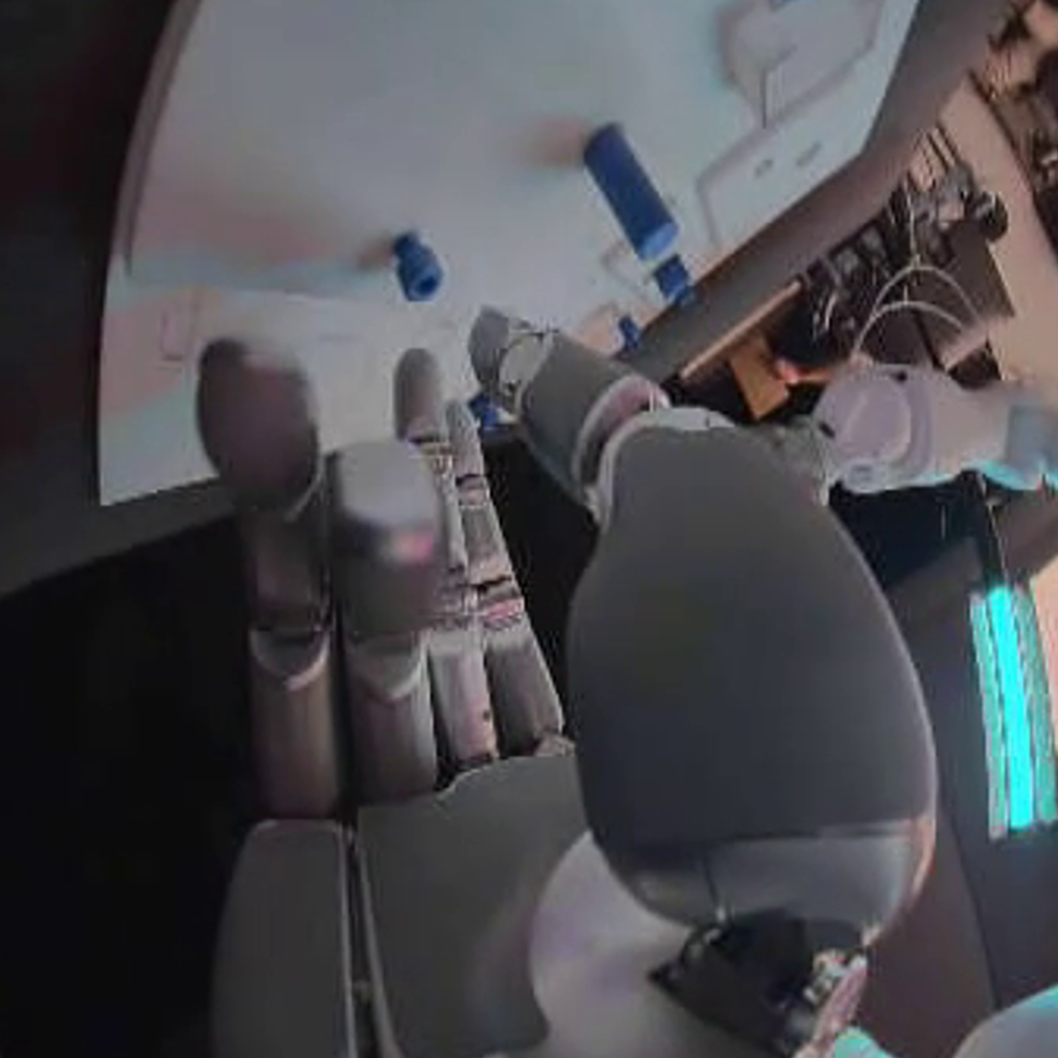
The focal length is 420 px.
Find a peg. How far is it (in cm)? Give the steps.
Location: (626, 177)
Opposite edges: (594, 134), (666, 255)
Size in pixels = sqrt((666 - 594)**2 + (255 - 134)**2) = 141 px
Physical size ~ 4.5 cm
Depth = focal length * physical size / size in pixels = 420 * 4.5 / 141 = 13.4 cm
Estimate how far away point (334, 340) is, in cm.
14.8
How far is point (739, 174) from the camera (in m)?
0.207
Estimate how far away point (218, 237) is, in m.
0.077
